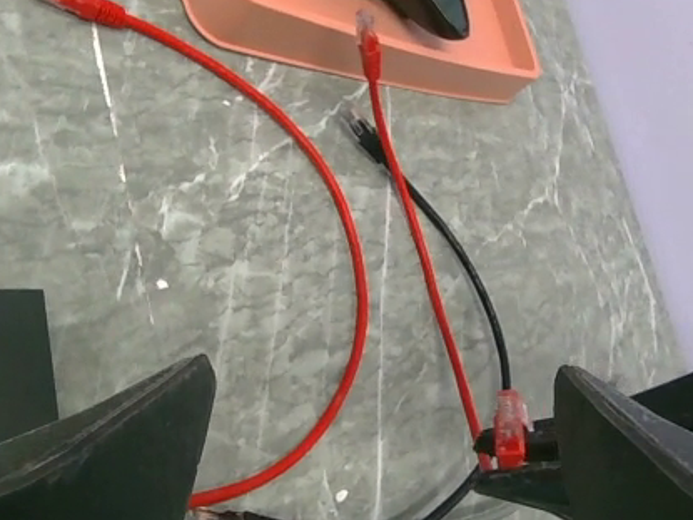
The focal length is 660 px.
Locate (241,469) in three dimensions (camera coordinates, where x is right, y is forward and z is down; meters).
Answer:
(-0.050, 0.310, 0.099)

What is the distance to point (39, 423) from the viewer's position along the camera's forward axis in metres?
0.24

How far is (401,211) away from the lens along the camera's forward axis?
1.481ft

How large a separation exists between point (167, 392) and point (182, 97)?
268 millimetres

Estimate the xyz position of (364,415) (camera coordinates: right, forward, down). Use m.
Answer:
(0.011, 0.369, 0.088)

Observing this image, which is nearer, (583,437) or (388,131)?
(583,437)

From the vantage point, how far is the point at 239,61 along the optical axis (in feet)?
1.31

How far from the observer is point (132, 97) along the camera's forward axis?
34.4cm

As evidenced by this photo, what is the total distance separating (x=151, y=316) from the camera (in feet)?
1.01

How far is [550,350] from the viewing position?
0.52m

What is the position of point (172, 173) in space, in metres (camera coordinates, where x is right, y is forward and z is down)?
(-0.087, 0.343, -0.043)

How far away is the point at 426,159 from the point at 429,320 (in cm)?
12.9

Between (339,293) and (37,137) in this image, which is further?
(339,293)

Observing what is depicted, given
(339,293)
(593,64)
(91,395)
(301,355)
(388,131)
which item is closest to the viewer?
(91,395)

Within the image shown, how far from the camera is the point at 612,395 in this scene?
115 mm

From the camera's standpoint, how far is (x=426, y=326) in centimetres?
42.8

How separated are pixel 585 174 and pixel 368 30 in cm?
36.0

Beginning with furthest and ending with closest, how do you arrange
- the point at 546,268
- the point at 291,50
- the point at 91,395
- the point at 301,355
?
1. the point at 546,268
2. the point at 291,50
3. the point at 301,355
4. the point at 91,395

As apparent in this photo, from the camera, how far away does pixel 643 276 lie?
684 millimetres

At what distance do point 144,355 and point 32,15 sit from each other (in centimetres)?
16.7

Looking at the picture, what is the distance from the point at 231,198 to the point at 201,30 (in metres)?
0.10

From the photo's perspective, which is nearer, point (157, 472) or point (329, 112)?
point (157, 472)

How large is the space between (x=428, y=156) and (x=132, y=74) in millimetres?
225
